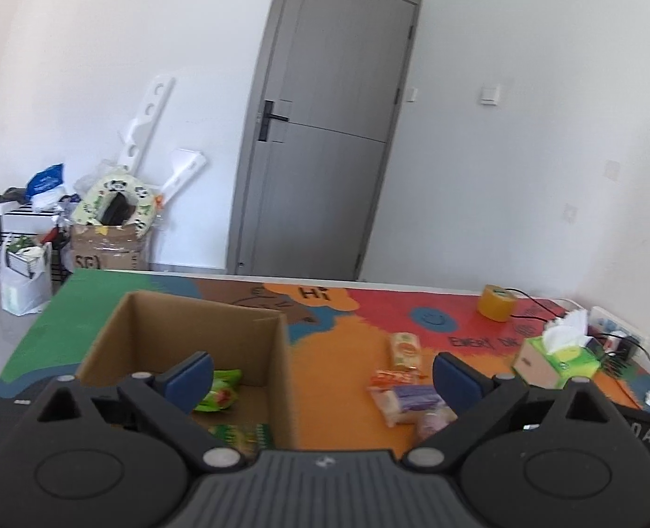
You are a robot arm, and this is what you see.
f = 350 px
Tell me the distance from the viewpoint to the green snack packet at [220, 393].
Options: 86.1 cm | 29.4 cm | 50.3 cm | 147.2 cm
29.4 cm
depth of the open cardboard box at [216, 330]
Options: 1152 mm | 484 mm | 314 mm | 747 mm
314 mm
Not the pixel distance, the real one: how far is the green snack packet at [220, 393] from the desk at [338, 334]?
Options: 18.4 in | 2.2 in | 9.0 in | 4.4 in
9.0 in
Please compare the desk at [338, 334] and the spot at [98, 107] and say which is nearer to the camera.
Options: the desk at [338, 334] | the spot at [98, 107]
the desk at [338, 334]
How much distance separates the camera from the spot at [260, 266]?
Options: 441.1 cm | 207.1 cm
207.1 cm
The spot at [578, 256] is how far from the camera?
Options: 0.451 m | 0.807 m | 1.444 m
0.807 m
